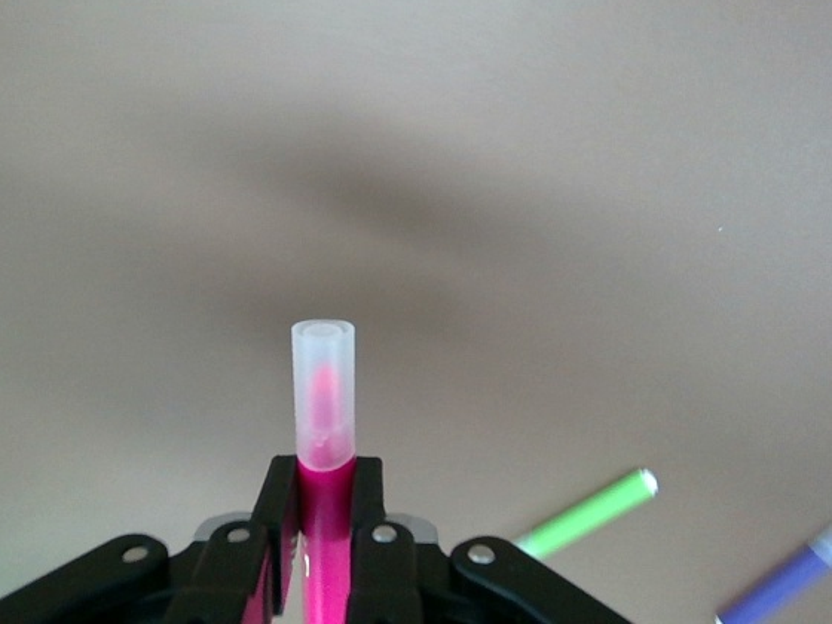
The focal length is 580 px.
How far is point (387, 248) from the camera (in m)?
0.347
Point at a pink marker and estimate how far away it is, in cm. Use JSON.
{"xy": [321, 342], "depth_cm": 13.4}
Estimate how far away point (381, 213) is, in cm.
33.9
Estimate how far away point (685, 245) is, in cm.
33.9
